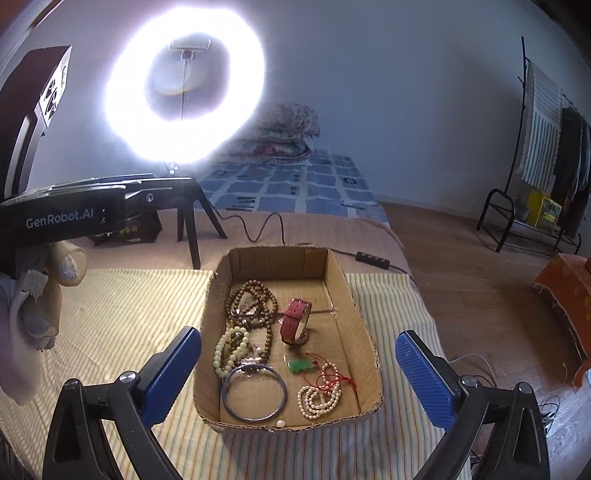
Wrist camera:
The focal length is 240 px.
<question>What's the distance from my viewpoint to the spot at pixel [464, 164]? In m, please. No need to be exact. Just the number.</question>
<answer>1.5</answer>
<question>How far into the scene is the spot at pixel [431, 87], counting from the camera? In m, please. No need to be exact. Just the number.</question>
<answer>1.2</answer>
<question>What is the distance between the spot at pixel [379, 329] and the spot at pixel [326, 74], measured point to point? In m, please. No need to be exact. Just the number.</question>
<answer>1.6</answer>
<question>Going by depth from the camera, is the spot at pixel [281, 78] the nearer one relative to the spot at pixel [379, 329]? (yes/no)</question>
<answer>no</answer>
<question>Give me the depth of the spot at pixel [369, 91]. In m, please. No need to be exact. Just the number.</question>
<answer>1.3</answer>
<question>What distance separates the spot at pixel [369, 91] from the spot at pixel [281, 78]? In m, please. No need to be exact. Just the number.</question>
<answer>0.6</answer>
